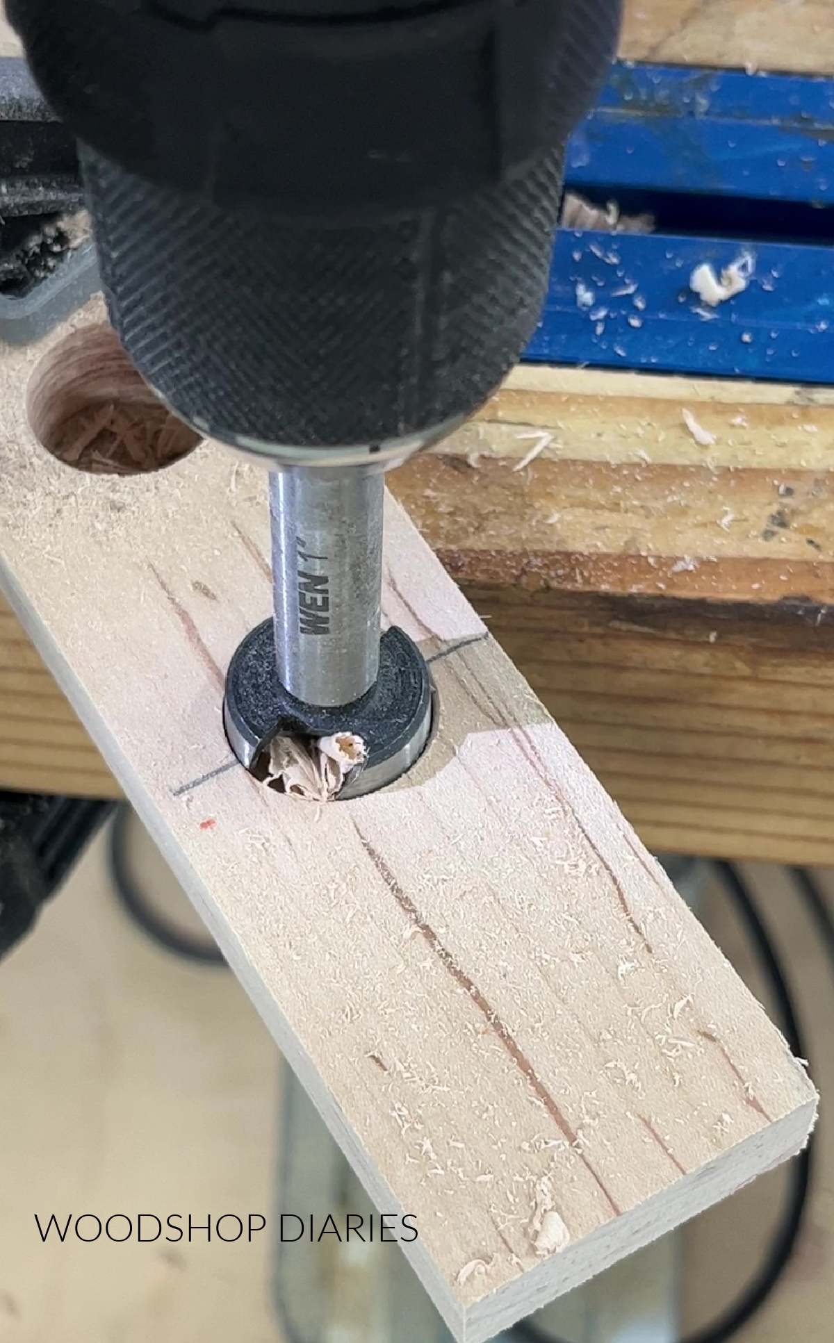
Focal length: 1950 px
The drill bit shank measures 0.5 in across.
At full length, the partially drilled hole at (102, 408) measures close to 0.9 in.
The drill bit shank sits 8.2 in from the camera.
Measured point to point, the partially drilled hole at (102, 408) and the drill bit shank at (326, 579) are 3.3 in apart.
